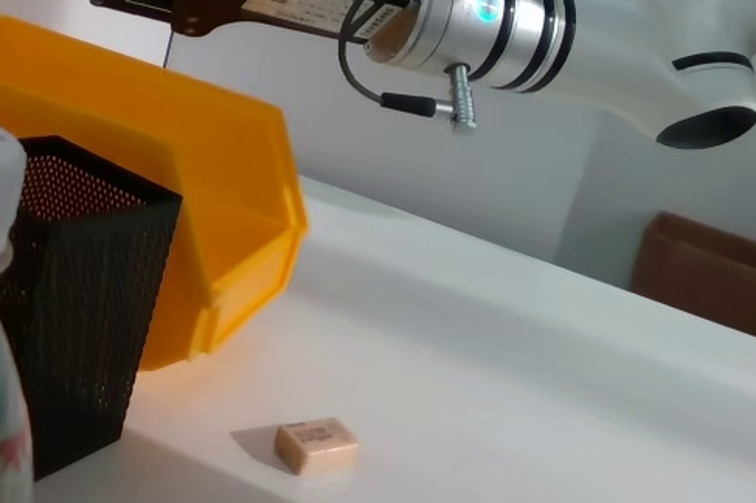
Prompt: how long the eraser in real life
In centimetres, please.
Response: 3.4 cm

Prompt: I'd like to know the width of the eraser. In centimetres, please.
Response: 2.3 cm

Prompt: What's the distance from my viewpoint to the eraser, in centimetres?
Response: 40.7 cm

